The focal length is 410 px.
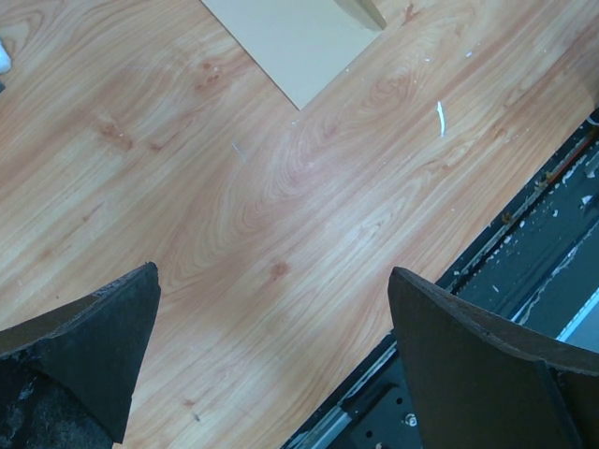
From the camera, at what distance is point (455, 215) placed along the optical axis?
39.5 cm

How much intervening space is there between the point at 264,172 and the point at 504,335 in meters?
0.27

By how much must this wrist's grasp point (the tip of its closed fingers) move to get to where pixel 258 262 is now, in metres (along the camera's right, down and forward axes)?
(-0.025, 0.013, 0.191)

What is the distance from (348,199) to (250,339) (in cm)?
14.8

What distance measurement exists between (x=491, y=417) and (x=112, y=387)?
3.56 inches

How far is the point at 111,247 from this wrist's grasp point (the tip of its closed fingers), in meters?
0.21

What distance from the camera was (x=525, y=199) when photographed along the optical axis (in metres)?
0.42

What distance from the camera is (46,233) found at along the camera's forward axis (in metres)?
0.29

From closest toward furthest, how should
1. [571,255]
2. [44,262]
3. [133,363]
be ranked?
[133,363] < [44,262] < [571,255]

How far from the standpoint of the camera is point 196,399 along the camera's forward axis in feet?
1.07

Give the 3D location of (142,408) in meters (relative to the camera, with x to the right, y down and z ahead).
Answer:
(-0.126, 0.147, 0.314)

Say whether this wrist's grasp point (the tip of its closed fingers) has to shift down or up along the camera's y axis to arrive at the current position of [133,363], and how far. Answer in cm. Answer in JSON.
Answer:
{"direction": "down", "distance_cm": 2.4}

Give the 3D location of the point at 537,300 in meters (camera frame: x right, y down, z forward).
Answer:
(0.241, 0.078, 0.421)

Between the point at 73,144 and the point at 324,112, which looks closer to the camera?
the point at 73,144

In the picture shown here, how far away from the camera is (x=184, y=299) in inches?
12.68

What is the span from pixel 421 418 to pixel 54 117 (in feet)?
1.02

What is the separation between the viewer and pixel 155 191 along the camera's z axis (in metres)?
0.31

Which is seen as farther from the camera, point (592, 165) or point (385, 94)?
point (592, 165)

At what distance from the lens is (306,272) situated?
1.156 ft

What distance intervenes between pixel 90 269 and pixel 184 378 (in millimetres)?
115

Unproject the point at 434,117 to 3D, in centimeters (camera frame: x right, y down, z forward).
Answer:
(12.6, -10.1, 38.7)

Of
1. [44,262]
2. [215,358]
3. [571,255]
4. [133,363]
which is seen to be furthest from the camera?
[571,255]

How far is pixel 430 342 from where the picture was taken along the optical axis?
0.11 meters

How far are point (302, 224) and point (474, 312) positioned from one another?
0.25m

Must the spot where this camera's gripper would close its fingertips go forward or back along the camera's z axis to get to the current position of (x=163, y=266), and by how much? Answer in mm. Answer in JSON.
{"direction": "forward", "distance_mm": 168}

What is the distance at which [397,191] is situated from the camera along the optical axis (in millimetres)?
377

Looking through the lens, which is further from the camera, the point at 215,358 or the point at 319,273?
the point at 319,273
